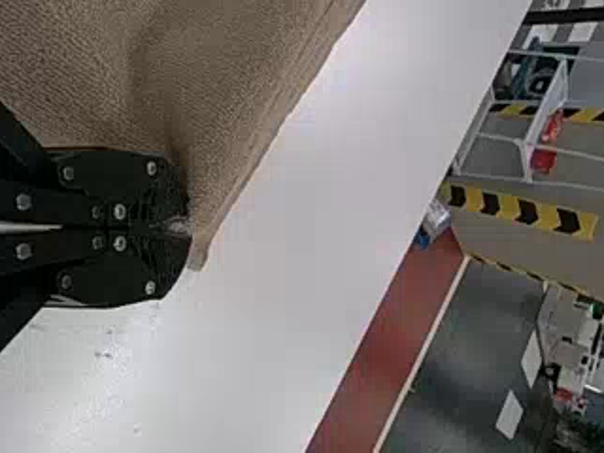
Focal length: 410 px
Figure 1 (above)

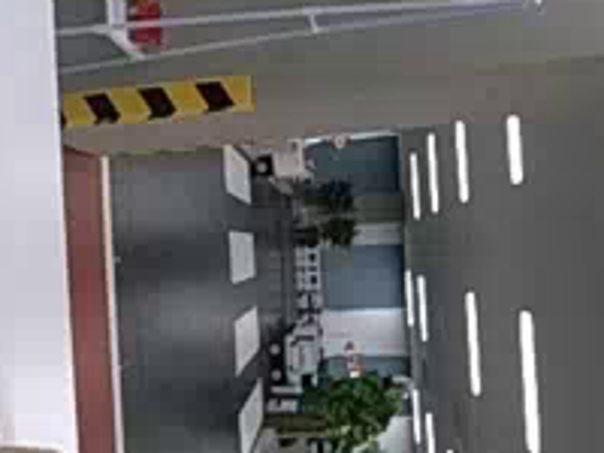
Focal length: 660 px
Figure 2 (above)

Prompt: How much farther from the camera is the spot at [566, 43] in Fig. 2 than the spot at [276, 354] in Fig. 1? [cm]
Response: 163.3

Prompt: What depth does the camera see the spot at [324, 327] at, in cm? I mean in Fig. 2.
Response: 952.5

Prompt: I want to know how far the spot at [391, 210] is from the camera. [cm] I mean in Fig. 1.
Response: 43.5

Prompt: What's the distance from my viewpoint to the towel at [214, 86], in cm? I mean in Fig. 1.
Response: 20.9

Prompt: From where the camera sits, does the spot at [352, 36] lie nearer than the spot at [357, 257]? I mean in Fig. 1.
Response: Yes.

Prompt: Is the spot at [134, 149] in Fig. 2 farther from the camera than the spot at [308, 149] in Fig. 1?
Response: Yes.

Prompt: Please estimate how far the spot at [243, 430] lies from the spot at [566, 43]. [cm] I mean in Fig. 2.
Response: 535.0

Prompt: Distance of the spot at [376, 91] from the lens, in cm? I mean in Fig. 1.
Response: 37.1

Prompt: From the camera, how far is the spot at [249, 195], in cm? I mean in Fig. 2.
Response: 822.0

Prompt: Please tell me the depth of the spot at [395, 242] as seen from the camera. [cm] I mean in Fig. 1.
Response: 45.8

